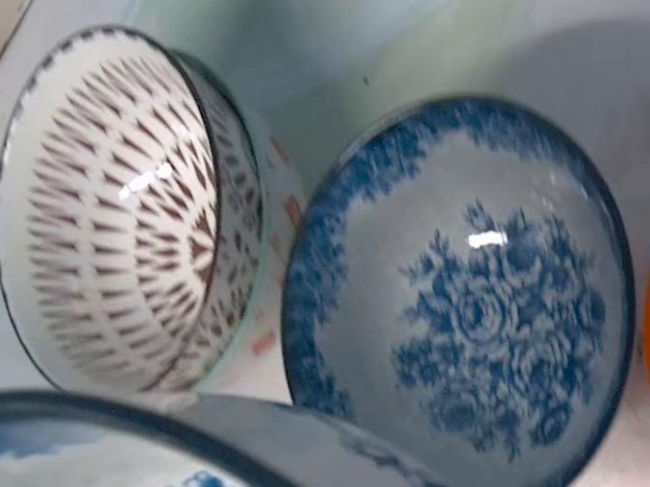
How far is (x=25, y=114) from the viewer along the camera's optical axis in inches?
11.58

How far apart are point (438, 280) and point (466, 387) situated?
37mm

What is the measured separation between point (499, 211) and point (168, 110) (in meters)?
0.130

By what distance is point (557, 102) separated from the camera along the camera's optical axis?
23.8cm

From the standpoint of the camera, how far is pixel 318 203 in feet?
0.725

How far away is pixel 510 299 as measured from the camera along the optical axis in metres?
0.224

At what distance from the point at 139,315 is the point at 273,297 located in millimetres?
79

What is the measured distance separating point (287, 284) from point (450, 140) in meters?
0.066

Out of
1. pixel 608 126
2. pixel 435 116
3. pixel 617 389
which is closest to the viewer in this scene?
pixel 617 389

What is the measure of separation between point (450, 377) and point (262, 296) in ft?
0.217

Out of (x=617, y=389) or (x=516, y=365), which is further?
(x=516, y=365)

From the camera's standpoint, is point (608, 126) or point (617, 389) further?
point (608, 126)

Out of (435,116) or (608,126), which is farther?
(608,126)

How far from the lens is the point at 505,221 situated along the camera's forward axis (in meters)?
0.222

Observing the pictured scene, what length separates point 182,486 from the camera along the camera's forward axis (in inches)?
4.98

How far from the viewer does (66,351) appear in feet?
0.925

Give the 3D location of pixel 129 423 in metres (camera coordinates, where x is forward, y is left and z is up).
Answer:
(0.084, 0.021, -0.020)

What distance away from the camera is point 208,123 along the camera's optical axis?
0.229 metres

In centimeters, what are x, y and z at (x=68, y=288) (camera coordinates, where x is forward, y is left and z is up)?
(29.8, 8.9, -2.0)

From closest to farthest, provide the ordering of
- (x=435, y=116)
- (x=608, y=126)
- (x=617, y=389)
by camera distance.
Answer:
(x=617, y=389) < (x=435, y=116) < (x=608, y=126)

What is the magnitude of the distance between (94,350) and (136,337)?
14 millimetres

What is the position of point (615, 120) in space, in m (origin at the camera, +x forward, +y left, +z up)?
(0.221, -0.099, 0.043)

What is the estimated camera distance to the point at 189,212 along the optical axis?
302mm
